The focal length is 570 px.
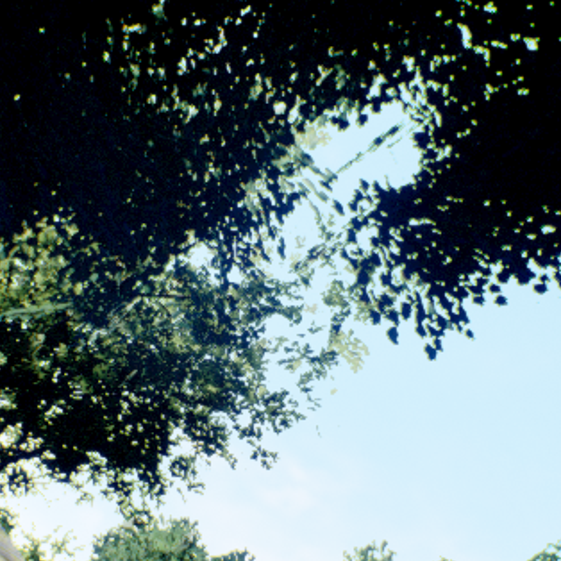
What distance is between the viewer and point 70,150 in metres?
7.58

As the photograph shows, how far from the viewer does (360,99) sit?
13.2 metres

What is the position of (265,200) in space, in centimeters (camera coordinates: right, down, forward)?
(-41, -177, 1386)

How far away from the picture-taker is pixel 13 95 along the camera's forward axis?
26.6 ft

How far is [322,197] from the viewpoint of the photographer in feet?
46.3

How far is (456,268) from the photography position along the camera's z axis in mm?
10771

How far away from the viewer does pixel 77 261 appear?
13.4 metres

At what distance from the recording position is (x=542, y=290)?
406 inches

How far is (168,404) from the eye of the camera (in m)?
24.8

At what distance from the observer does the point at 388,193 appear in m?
9.48
